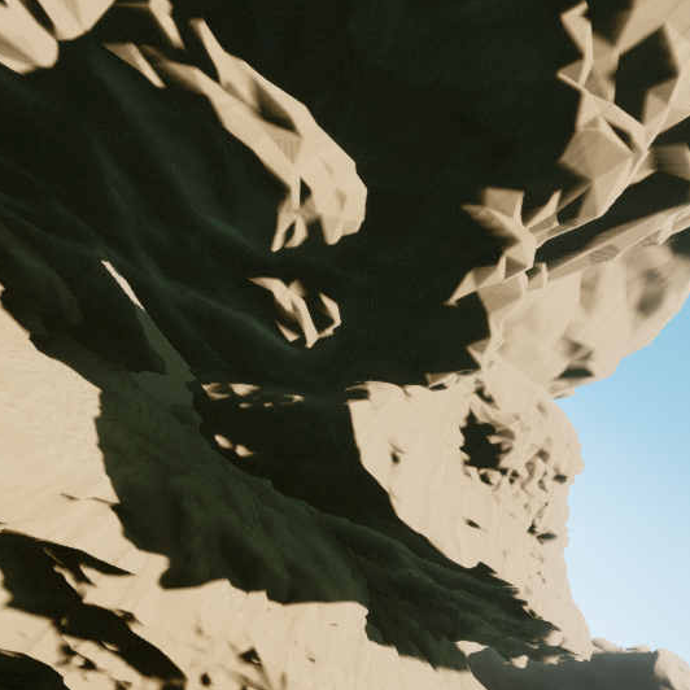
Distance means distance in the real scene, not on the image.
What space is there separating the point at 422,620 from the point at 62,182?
100 ft

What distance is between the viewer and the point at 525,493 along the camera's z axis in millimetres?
17696

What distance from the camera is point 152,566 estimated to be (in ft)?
36.2

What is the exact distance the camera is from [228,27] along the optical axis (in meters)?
11.5

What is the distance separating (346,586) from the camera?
16.9m

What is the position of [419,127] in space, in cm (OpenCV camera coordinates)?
(223, -643, 1281)

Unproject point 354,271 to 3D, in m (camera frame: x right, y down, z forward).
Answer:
(0.35, -2.53, 14.74)

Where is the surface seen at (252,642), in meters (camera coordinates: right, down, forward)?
(-2.72, 8.76, 11.66)

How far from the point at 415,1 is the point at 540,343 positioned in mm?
18945

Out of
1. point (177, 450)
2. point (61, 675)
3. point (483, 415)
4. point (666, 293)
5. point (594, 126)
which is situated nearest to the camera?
point (61, 675)

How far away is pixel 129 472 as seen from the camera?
502 inches

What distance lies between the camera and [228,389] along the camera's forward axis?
605 inches

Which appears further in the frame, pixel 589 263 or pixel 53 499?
pixel 589 263

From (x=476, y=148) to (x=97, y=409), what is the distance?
48.6 ft

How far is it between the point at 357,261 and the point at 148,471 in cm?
996

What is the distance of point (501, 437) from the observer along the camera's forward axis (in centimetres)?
1778

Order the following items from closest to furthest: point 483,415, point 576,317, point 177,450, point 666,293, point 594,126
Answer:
point 594,126
point 177,450
point 483,415
point 576,317
point 666,293

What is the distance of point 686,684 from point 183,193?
81.9 meters

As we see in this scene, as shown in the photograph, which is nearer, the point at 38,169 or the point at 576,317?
the point at 38,169

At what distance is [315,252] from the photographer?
13.5 m

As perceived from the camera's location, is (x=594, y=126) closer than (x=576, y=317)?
Yes

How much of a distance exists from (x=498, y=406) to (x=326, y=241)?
38.1 feet

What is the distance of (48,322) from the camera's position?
15680 millimetres
